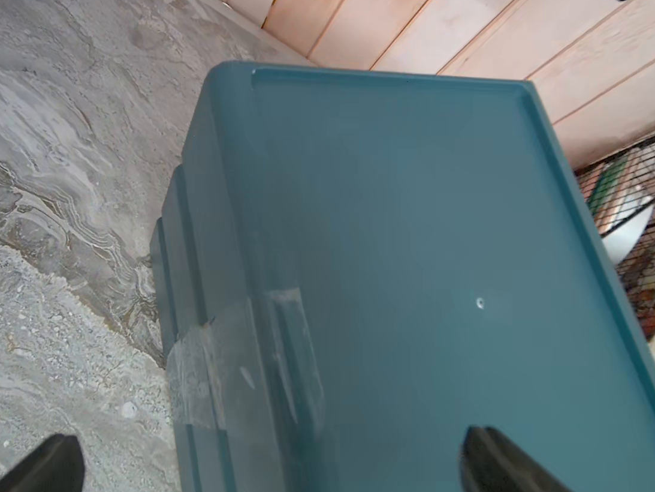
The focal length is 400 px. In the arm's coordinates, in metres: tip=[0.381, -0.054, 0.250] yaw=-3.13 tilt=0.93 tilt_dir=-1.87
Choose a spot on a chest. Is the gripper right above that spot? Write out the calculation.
Chest: pixel (422, 282)
Spot straight below the gripper: (150, 413)
Error right in the picture ≈ 0.066 m
Error up in the picture ≈ 0.045 m
Picture right, in the arm's axes = (cos(yaw), sin(yaw)) = (cos(-3.13), sin(-3.13)) = (-1.000, -0.012)
Picture up, in the arm's axes = (-sin(yaw), cos(yaw)) = (0.012, -1.000)
Move = error right × picture right + error up × picture up = 0.066 × (-1.000, -0.012) + 0.045 × (0.012, -1.000) = (-0.065, -0.046) m
Goal = tip + move = (0.381, -0.054) + (-0.065, -0.046) = (0.316, -0.100) m
Distance to move = √((-0.065)² + (-0.046)²) = 0.080 m
Lined up (within 0.02 m)? 0.080 ≥ 0.02, so no
